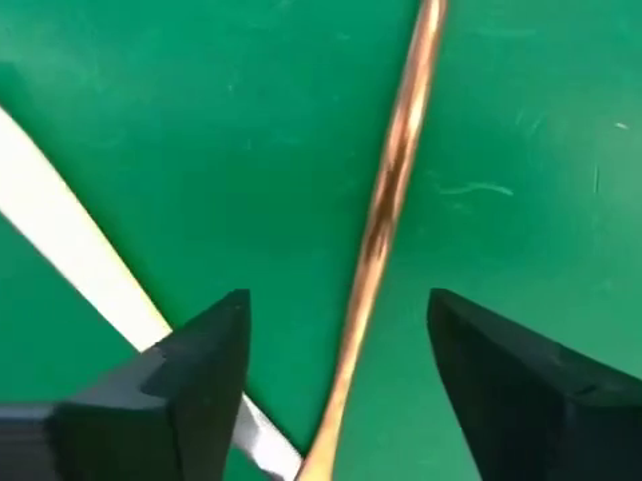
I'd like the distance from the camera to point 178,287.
Point 178,287 sits about 5.6 inches away.
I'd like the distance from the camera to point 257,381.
Point 257,381 sits about 6.1 inches away.
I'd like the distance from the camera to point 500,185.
Point 500,185 sits about 4.9 inches away.
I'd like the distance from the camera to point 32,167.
Point 32,167 sits about 4.8 inches away.
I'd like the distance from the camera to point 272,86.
Point 272,86 sits about 4.7 inches away.
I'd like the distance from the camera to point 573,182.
Point 573,182 sits about 4.8 inches away.
